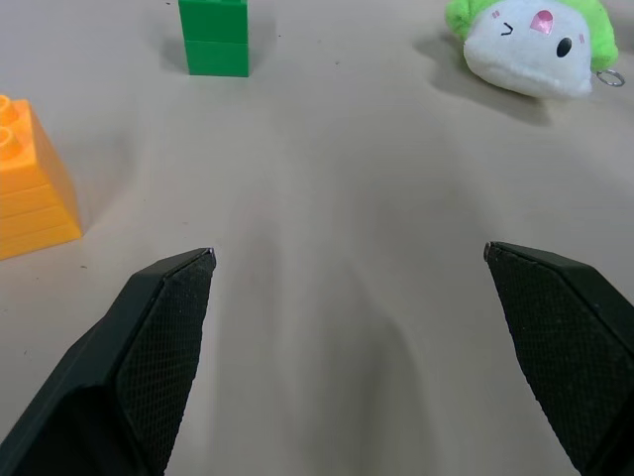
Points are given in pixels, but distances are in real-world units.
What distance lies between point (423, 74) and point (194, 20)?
13.7 centimetres

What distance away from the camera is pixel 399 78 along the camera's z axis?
237 millimetres

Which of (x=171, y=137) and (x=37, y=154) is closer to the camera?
(x=37, y=154)

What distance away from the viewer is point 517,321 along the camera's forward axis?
0.087m

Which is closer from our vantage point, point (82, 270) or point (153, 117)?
point (82, 270)

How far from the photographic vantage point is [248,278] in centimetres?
14.7

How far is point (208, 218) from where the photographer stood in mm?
160

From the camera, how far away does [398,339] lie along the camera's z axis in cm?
13.9

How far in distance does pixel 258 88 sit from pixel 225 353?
14.8cm

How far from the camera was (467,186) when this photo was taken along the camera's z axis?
0.188 metres

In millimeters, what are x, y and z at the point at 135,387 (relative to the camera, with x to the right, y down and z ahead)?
(-28, 23, 60)

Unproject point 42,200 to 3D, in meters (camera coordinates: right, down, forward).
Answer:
(-0.089, -0.013, 0.125)

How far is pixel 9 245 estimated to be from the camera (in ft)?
0.439

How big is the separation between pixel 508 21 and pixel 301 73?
0.115 meters

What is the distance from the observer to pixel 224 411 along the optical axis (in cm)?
11.8
